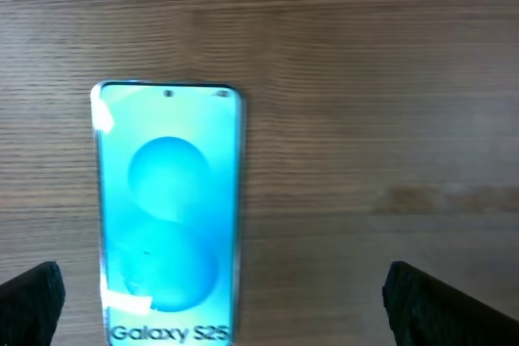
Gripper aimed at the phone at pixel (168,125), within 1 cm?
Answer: no
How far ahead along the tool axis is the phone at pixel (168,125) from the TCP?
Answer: 82 mm
